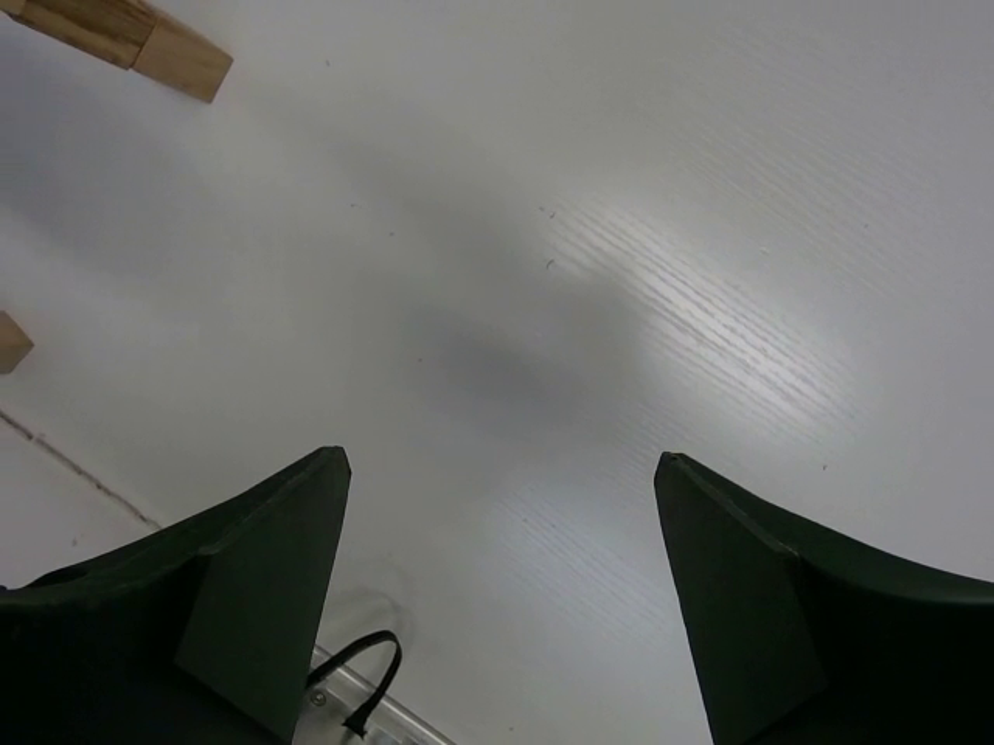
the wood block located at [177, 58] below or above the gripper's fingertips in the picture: above
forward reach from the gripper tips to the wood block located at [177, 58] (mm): 251
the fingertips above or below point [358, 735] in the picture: above
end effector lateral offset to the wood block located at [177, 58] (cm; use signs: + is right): -16.6
